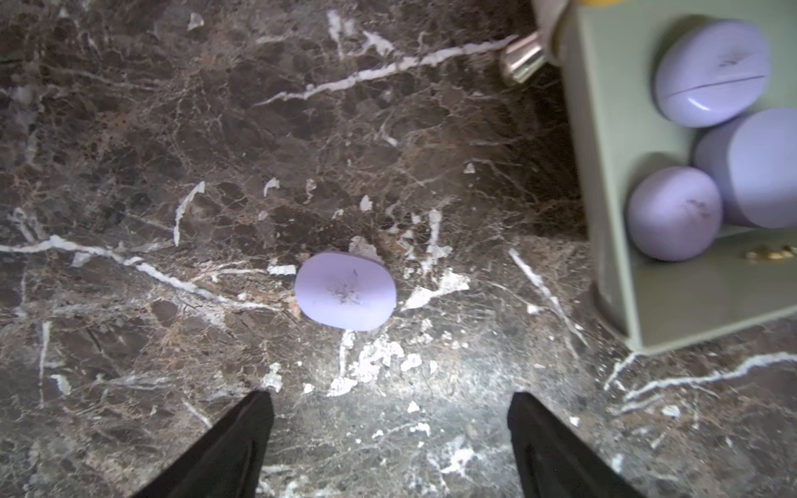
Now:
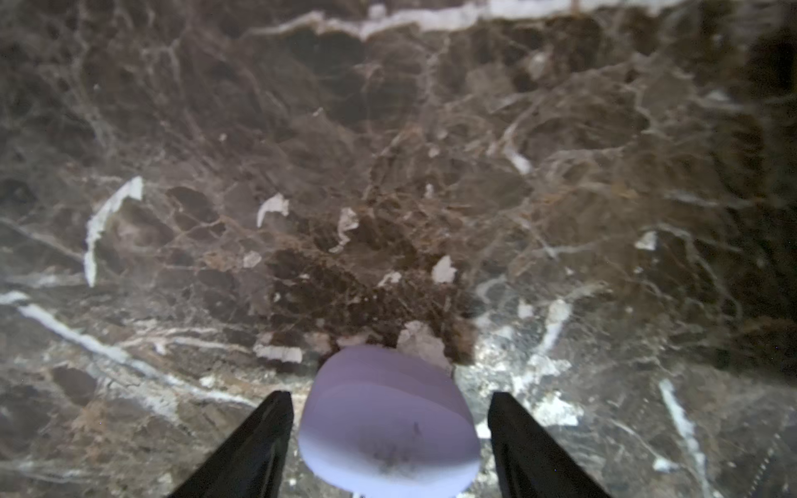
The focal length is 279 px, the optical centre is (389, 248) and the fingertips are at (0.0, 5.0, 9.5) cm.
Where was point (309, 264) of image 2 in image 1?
[293, 213]
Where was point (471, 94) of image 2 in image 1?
[360, 113]
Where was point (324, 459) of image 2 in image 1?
[310, 301]
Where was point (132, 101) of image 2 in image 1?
[200, 145]
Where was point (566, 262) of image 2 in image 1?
[430, 187]
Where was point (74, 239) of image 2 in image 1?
[169, 220]
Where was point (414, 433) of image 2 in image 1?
[354, 275]
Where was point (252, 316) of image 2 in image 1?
[265, 248]
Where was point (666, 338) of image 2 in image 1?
[501, 222]
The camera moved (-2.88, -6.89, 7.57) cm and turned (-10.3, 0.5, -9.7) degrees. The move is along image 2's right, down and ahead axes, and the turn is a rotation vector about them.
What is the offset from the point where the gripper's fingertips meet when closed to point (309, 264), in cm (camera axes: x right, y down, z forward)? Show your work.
Same point in image 1: (293, 213)
Lens distortion: small
Without the rotation = (293, 213) rotated by (10.3, -0.5, 9.7) degrees = (298, 143)
Shift in y = 143 − 264 = -121 px
Pixels from centre = 143 − 248 = -105 px
Depth = (focal length × move down − pixels from centre × move ahead) ÷ shift = (279 × (-6.89) − (-105) × 7.57) ÷ (-121) = (-1922.31 − (-794.85)) ÷ (-121) = -1127.46 ÷ (-121) = 9.3 cm
Right of the camera = (x − centre x) × depth ÷ focal length = (309 − 389) × 9.3 ÷ 279 = -2.7 cm
Down from the camera = (y − centre y) × depth ÷ focal length = (264 − 248) × 9.3 ÷ 279 = 0.5 cm
From the fingertips = (right, down, depth) − fingertips = (-2.7, 0.5, 9.3) − (0.0, 5.0, 9.5) = (-2.7, -4.5, -0.2) cm
Would the fingertips close on that exact spot? no
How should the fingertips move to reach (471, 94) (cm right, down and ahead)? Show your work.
Same point in image 1: (360, 113)
Lens distortion: small
Without the rotation = (360, 113) rotated by (10.3, -0.5, 9.7) degrees = (384, 41)
Shift in x = 384 − 471 = -87 px
Pixels from centre = 384 − 389 = -5 px
Depth = (focal length × move right − pixels from centre × move ahead) ÷ shift = (279 × (-2.88) − (-5) × 7.57) ÷ (-87) = (-803.52 − (-37.85)) ÷ (-87) = -765.67 ÷ (-87) = 8.8 cm
Right of the camera ≈ 2.6 cm
Down from the camera ≈ -4.6 cm
From the fingertips = (right, down, depth) − fingertips = (2.6, -4.6, 8.8) − (0.0, 5.0, 9.5) = (2.6, -9.6, -0.7) cm
Would the fingertips close on that exact spot? no
